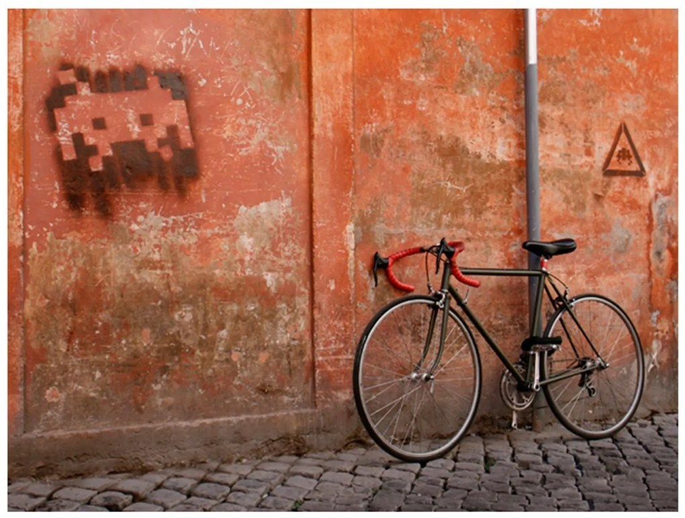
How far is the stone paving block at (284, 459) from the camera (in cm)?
410.9
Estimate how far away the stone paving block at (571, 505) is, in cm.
340.2
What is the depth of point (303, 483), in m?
3.707
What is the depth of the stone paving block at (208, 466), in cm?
393.9
